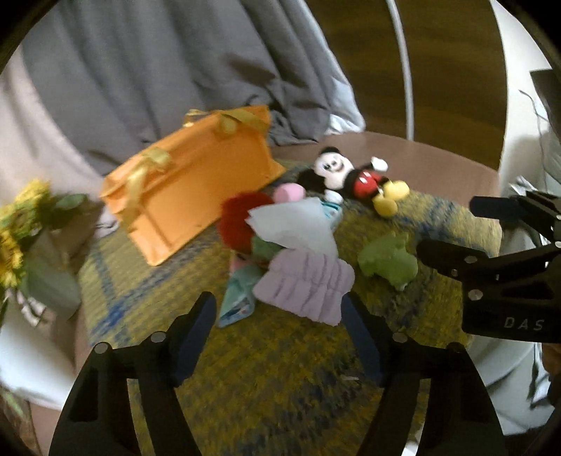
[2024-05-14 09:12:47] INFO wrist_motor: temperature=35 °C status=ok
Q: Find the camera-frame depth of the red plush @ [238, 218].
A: The distance between the camera and the red plush @ [238, 218] comes out to 219 mm.
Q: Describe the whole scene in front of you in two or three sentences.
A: A patterned cloth covers a table with a small pile of soft toys and crumpled fabric in the middle, including a Mickey Mouse toy. An orange container with tan handles sits behind the pile, with a grey curtain beyond it. Yellow flowers in a white holder are on the left, and black mechanical parts show at the right and bottom.
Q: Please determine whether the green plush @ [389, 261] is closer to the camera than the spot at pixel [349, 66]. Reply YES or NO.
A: YES.
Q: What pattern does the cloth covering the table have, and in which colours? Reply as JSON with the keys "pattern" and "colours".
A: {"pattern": "plaid", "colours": ["yellow", "blue"]}
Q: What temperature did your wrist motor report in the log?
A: 35 °C
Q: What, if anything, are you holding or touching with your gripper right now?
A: My gripper doesn't appear to be holding or touching anything.
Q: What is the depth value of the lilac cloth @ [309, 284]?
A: From the viewpoint of this photo, the lilac cloth @ [309, 284] is 166 mm away.
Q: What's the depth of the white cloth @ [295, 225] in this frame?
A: The image puts the white cloth @ [295, 225] at a depth of 201 mm.
